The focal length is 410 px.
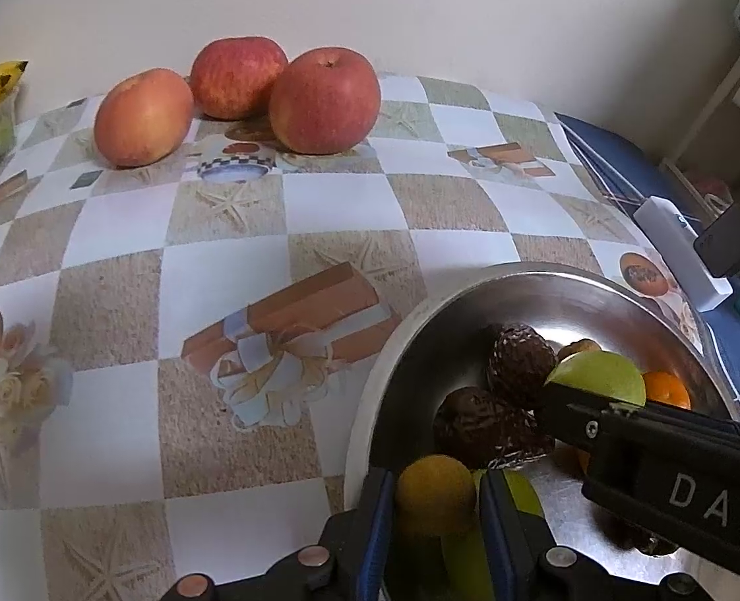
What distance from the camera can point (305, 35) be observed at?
13.13 inches

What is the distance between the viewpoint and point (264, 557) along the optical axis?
4.90 inches

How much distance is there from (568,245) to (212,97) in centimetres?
27.9

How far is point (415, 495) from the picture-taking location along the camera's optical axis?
4.18 inches

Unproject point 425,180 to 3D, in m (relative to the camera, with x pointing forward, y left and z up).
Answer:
(0.265, -0.035, 0.082)

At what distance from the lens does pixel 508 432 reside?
0.465 ft

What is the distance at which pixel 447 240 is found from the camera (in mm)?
226

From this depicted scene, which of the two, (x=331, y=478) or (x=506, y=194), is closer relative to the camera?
(x=331, y=478)

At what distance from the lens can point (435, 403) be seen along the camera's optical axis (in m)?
0.166

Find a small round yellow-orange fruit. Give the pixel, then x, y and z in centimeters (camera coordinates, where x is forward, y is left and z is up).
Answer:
(435, 493), at (10.5, -1.8, -5.5)

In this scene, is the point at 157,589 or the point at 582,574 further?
the point at 157,589

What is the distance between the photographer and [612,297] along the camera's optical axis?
0.199m

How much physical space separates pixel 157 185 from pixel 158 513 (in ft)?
0.625

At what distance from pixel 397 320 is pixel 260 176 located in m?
0.131

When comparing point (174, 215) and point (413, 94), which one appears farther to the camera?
point (413, 94)

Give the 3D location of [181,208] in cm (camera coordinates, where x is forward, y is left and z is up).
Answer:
(21.4, 11.0, 5.6)

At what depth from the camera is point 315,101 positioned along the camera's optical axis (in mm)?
232

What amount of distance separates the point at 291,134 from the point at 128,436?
0.199 metres
